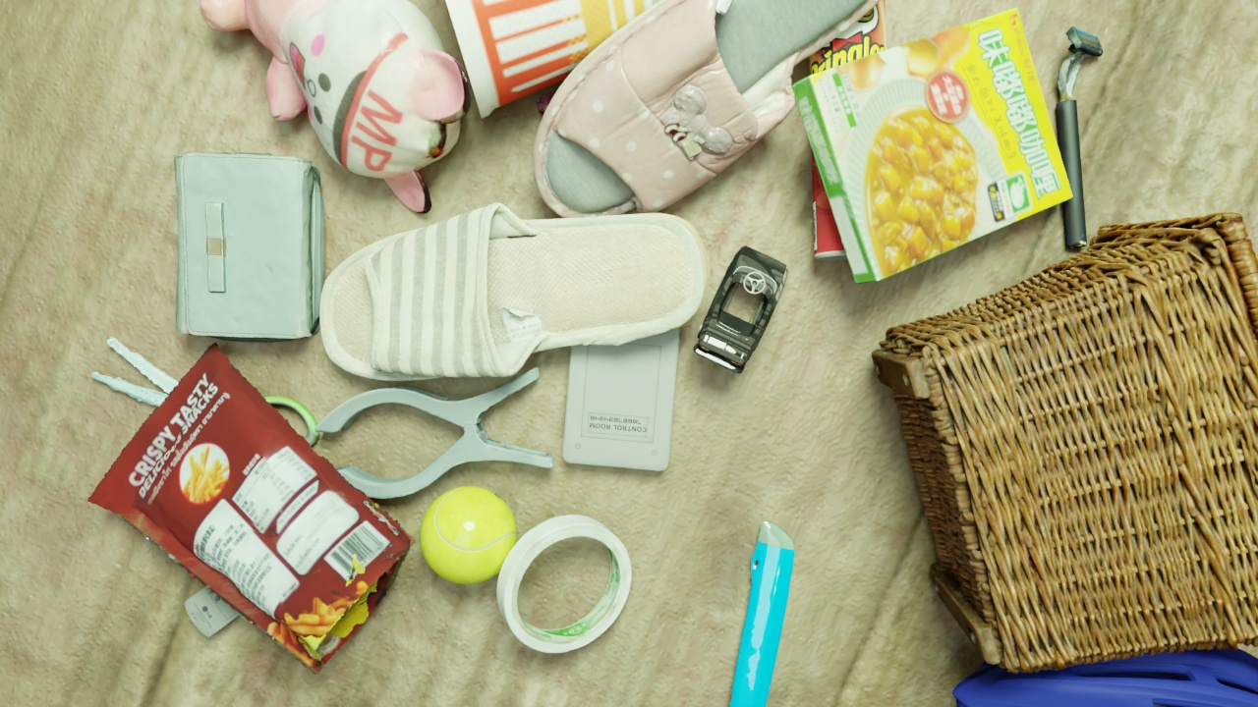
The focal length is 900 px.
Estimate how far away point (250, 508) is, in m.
0.576
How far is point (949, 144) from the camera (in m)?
0.562
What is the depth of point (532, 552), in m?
0.602
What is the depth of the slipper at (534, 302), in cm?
60.2
